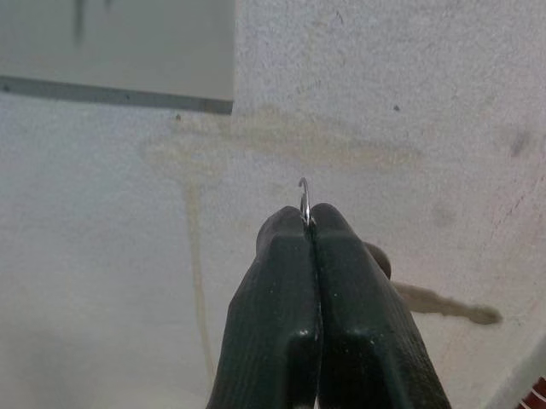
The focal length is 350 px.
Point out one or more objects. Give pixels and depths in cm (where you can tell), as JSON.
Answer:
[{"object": "key blade", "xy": [444, 304], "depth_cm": 25.5}, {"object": "thin wire ring", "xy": [303, 199]}]

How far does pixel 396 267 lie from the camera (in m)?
0.242

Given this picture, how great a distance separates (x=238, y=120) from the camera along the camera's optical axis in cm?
19.8

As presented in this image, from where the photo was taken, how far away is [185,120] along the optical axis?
0.200 meters

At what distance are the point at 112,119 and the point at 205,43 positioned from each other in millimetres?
74

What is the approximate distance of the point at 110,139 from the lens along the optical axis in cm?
21.1

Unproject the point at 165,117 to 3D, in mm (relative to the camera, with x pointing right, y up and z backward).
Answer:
(-62, 47, -199)

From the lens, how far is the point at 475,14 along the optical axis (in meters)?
0.157

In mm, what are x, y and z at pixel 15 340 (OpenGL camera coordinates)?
(-262, -143, -354)

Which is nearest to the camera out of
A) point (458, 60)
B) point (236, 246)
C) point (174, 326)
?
point (458, 60)

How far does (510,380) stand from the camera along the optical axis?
29.2 centimetres

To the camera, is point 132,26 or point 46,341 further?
point 46,341

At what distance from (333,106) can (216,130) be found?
2.67 inches

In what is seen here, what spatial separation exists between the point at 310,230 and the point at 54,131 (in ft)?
0.656

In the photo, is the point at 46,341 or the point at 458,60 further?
the point at 46,341

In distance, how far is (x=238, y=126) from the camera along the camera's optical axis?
199mm

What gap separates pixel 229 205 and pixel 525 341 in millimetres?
247

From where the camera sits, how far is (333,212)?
0.316 feet
